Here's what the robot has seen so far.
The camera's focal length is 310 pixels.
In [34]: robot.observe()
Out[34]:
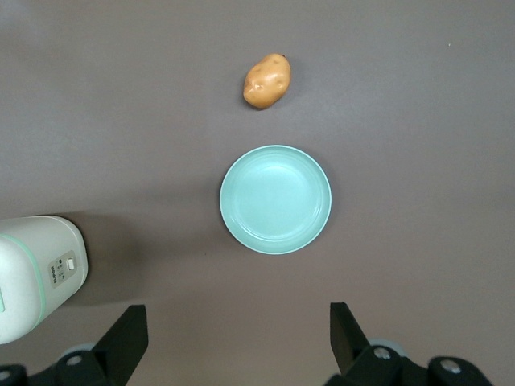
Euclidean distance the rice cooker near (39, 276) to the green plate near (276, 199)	0.389 m.
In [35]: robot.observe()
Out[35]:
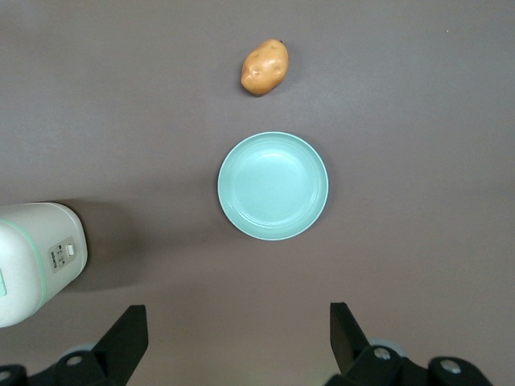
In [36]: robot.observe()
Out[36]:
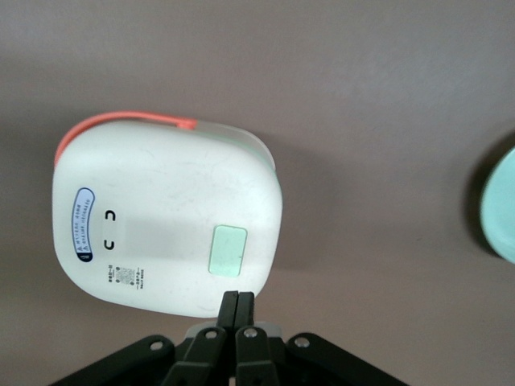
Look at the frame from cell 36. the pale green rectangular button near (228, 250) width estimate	0.026 m.
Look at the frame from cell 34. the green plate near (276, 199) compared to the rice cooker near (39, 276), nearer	The rice cooker.
